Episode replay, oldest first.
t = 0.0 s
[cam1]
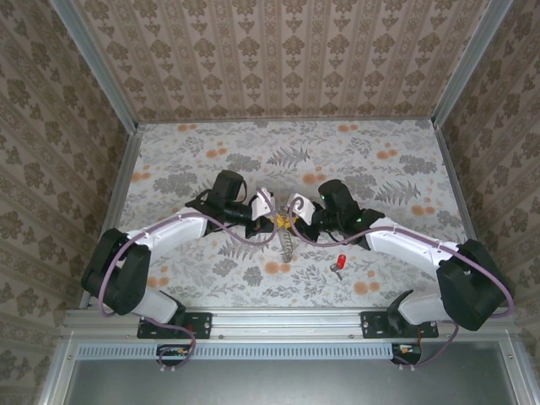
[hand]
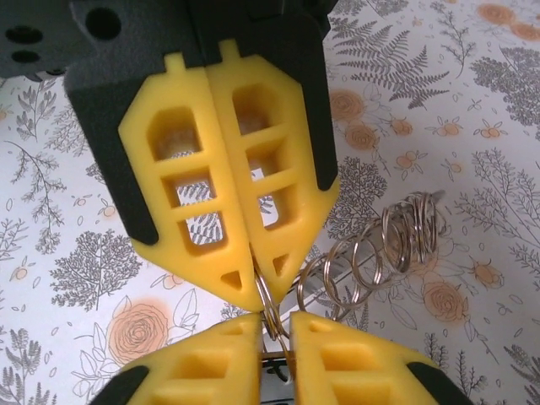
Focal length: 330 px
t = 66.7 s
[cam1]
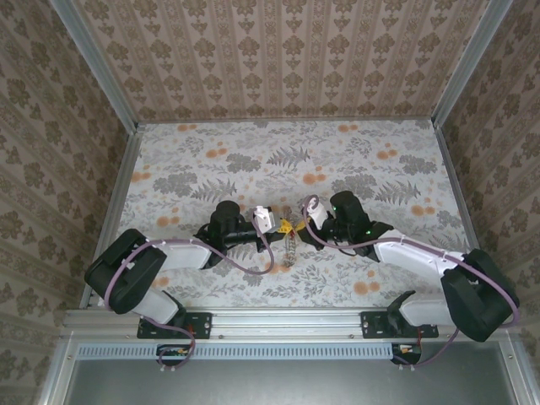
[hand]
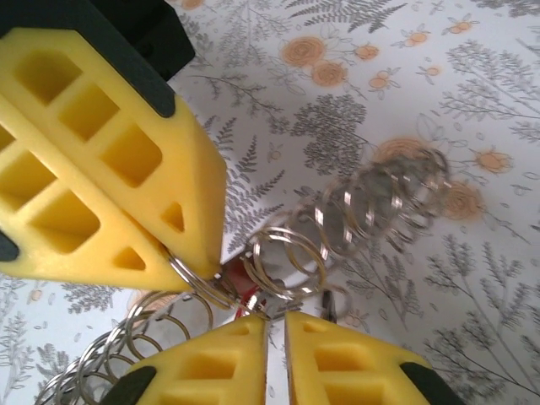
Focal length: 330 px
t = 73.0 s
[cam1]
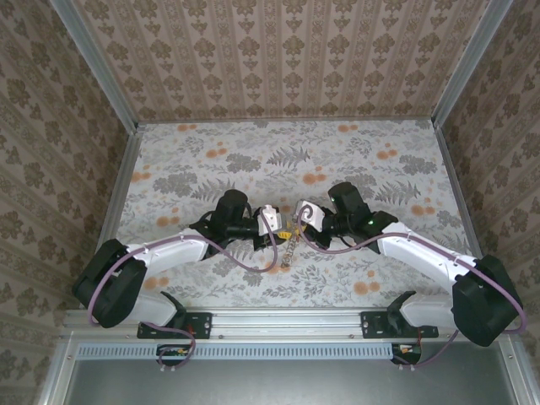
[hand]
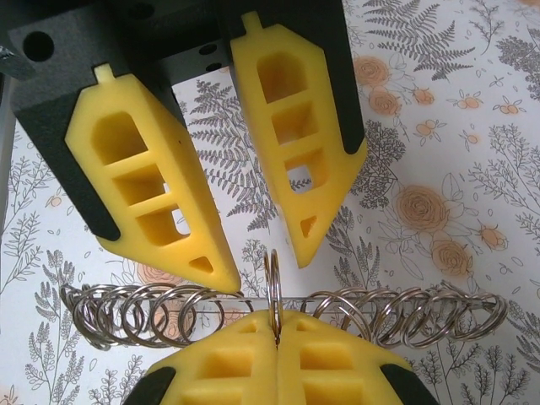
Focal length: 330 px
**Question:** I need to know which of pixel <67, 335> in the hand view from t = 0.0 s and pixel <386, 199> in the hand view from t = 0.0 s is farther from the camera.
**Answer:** Pixel <386, 199> in the hand view from t = 0.0 s.

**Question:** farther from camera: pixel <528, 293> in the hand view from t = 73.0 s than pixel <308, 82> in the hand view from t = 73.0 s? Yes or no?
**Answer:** Yes.

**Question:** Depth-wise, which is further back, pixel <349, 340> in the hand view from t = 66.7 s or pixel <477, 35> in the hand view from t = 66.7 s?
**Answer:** Pixel <477, 35> in the hand view from t = 66.7 s.

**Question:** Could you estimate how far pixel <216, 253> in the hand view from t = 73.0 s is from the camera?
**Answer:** ~88 mm.

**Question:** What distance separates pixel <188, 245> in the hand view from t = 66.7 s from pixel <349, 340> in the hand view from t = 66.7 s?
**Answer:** ~41 mm.

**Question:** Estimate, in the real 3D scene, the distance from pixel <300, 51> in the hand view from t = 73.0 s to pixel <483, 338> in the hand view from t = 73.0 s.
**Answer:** ~227 mm.

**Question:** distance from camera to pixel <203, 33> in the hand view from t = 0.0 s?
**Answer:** ~65 mm.

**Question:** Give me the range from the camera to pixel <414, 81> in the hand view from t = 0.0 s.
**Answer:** ~324 mm.

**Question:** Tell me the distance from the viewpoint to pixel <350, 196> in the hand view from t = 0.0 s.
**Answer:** ~261 mm.

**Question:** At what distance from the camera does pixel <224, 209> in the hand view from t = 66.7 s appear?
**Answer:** ~88 mm.

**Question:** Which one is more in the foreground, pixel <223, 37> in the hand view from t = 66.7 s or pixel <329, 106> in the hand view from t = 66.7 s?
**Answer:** Pixel <329, 106> in the hand view from t = 66.7 s.

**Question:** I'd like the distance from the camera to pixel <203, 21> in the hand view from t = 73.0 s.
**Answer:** ~96 mm.

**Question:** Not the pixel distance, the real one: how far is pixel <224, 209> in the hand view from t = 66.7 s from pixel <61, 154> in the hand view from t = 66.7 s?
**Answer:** ~39 mm.

